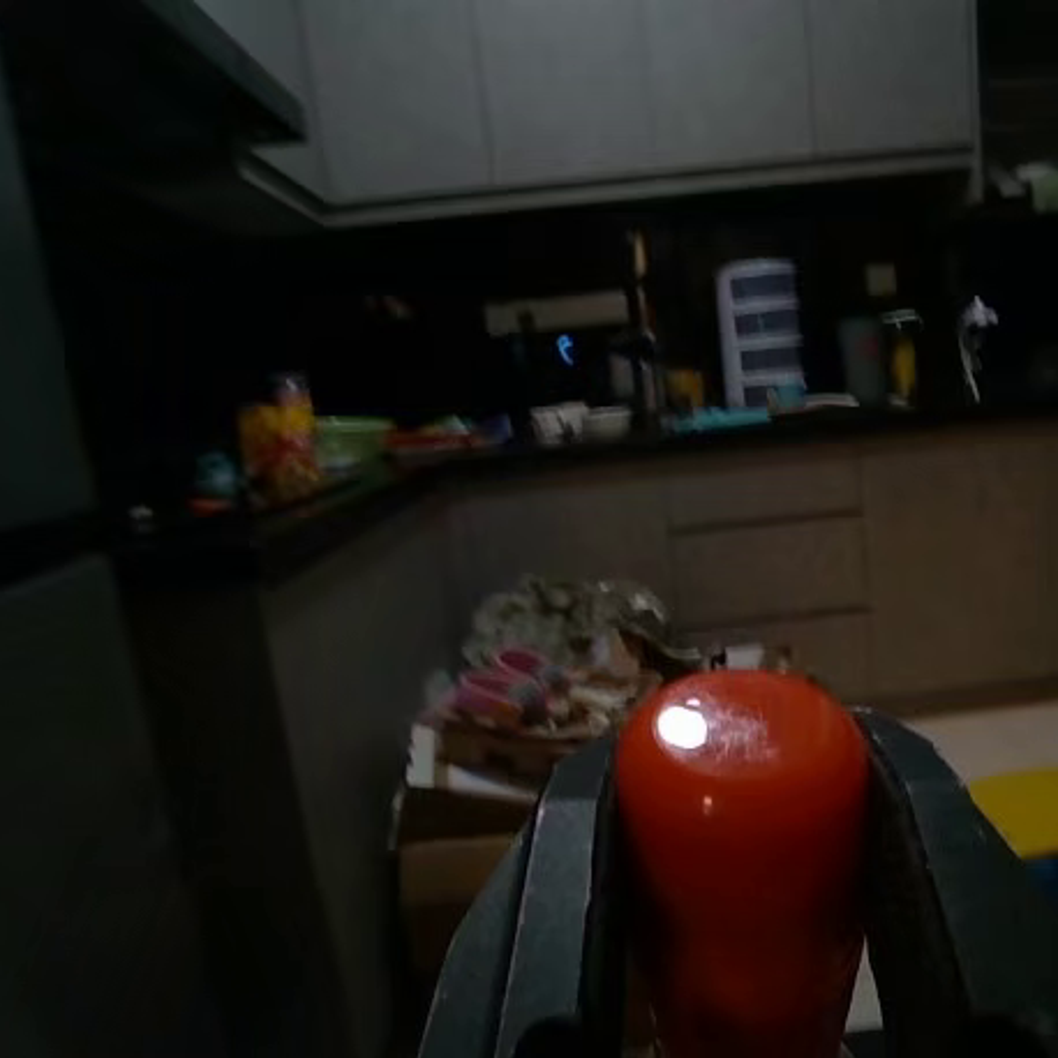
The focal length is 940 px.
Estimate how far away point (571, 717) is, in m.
1.463
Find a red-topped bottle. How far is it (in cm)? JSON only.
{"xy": [742, 811], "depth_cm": 8.1}
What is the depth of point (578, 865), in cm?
7.8
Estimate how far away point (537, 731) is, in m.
1.394
